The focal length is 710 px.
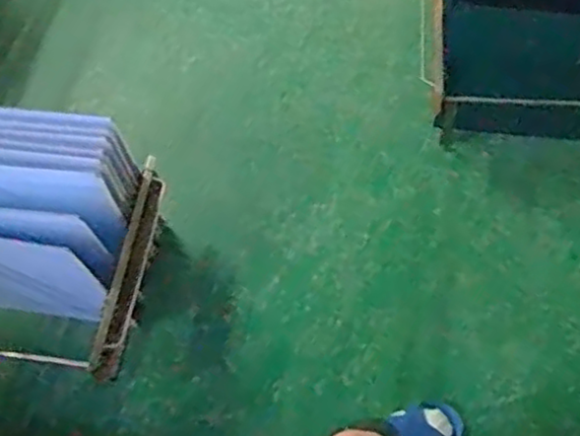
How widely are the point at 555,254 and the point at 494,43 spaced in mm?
512

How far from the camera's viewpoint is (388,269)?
156.5 cm

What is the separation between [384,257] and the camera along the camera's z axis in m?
1.579

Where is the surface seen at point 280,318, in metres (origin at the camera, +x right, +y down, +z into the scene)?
(-0.019, 0.210, 1.540)

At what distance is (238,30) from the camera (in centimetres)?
194.0

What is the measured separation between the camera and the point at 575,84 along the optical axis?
1587mm

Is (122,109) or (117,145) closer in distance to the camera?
(117,145)

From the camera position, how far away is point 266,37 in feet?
6.263

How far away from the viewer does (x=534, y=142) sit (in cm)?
163.7

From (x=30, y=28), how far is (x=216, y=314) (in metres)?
1.039

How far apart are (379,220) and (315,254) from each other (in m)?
0.171

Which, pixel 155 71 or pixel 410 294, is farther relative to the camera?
pixel 155 71

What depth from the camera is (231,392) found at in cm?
147.7

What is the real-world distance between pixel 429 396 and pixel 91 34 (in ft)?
4.338

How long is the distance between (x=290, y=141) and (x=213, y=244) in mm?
322

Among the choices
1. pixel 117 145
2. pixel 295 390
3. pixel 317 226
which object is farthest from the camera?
pixel 317 226

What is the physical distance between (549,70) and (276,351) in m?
0.894

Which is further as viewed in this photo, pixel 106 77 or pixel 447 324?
pixel 106 77

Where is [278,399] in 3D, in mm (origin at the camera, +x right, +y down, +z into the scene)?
(-22, 360, 1463)

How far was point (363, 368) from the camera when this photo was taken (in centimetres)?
148.8

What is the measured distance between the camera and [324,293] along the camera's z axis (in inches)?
61.11

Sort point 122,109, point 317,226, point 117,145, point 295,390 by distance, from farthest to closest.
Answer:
point 122,109, point 317,226, point 295,390, point 117,145

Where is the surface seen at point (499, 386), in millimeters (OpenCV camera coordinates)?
(433, 343, 1476)
